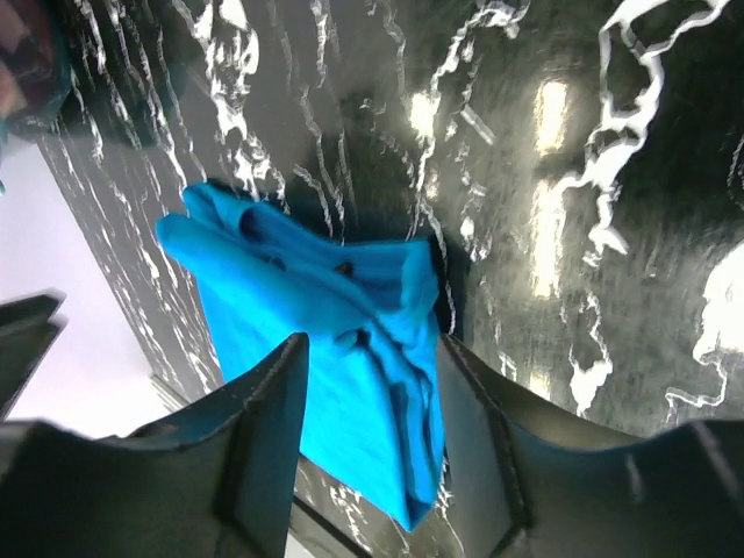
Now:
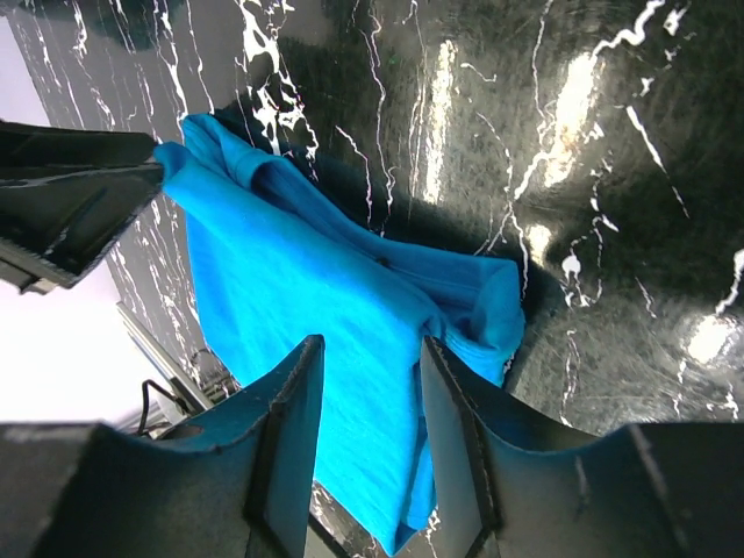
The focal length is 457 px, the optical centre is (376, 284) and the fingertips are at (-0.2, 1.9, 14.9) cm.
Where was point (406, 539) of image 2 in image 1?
[421, 517]
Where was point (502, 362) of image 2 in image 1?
[423, 317]
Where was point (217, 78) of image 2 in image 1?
[206, 153]
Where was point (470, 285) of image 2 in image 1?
[399, 266]
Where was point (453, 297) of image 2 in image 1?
[391, 278]
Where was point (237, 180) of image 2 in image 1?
[229, 229]
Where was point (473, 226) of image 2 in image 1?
[400, 218]
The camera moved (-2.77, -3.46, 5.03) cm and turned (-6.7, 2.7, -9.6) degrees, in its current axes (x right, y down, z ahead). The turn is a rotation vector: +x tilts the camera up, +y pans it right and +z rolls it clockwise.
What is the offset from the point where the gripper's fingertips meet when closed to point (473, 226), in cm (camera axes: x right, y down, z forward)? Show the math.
In image 1: (400, 218)
Lens distortion: small
With the camera's turn undone = (400, 218) rotated by (6.7, -2.7, 9.6) degrees = (394, 166)
Shift in x = 394 - 473 = -79 px
Pixels from centre = 394 - 376 = 18 px
Depth = (focal length * move right - pixels from centre * move ahead) / shift = (457 * (-2.77) - 18 * 5.03) / (-79) = (-1265.89 - 90.54) / (-79) = -1356.43 / (-79) = 17.2 cm
Right of the camera = (x - centre x) * depth / focal length = (473 - 376) * 17.2 / 457 = 3.7 cm
Down from the camera = (y - centre y) * depth / focal length = (226 - 284) * 17.2 / 457 = -2.2 cm
Offset = (right, down, depth) - fingertips = (3.7, -2.2, 17.2) - (-0.2, 1.9, 14.9) = (3.9, -4.1, 2.3) cm
Between the fingers? no
